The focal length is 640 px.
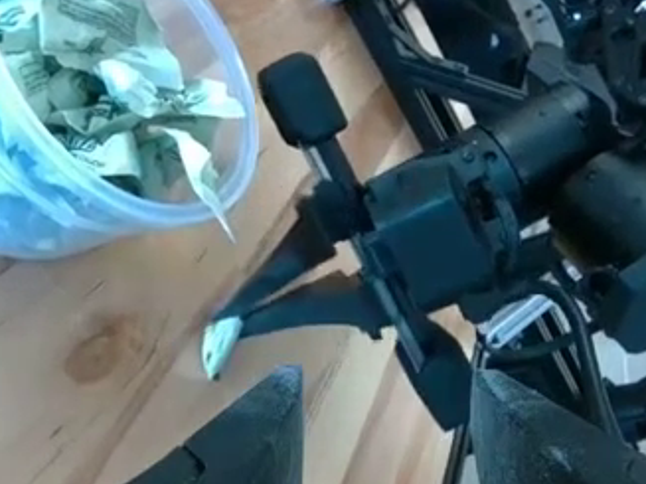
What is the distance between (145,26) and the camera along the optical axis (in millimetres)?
219

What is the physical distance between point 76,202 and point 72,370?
0.309 ft

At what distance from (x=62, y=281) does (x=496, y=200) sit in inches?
7.16

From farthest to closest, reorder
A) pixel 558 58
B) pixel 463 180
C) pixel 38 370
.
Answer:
pixel 558 58, pixel 463 180, pixel 38 370

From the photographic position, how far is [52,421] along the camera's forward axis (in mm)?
233

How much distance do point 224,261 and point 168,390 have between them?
0.079 m

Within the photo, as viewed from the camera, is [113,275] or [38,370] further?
[113,275]

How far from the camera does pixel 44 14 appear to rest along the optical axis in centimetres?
18.3

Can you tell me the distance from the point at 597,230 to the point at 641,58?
0.079 metres

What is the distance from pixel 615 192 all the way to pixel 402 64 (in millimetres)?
336

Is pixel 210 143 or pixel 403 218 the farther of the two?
pixel 403 218

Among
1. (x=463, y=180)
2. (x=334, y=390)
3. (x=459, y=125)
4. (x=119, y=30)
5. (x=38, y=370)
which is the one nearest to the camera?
(x=119, y=30)

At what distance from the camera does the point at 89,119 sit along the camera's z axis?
0.196 metres

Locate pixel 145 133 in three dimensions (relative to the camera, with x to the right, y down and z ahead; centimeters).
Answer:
(-5.5, -3.3, 20.3)

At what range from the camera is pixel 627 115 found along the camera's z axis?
10.78 inches

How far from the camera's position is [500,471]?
9.8 cm

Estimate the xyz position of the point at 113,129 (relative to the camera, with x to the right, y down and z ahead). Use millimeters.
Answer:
(-61, -32, 191)

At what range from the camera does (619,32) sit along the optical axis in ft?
0.921

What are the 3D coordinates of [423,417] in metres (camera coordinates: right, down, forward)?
(0.072, 0.126, 0.448)

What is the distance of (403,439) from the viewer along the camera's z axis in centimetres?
41.8

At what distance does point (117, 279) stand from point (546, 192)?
191mm

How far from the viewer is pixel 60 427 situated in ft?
0.770
